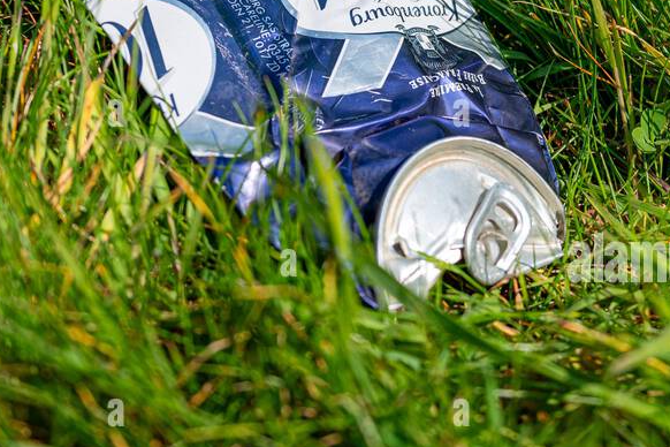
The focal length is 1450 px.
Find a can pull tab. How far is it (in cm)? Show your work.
Location: (495, 234)
Endpoints: (484, 285), (508, 186)
Apparent size = √((508 − 484)² + (285 − 186)²) = 102 px
True size ≈ 2.2 cm
Distance = focal length × true size / apparent size = 1450 × 2.2 / 102 = 31.3 cm
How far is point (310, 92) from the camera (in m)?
0.321
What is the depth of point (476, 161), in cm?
31.4
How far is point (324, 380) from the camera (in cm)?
27.3
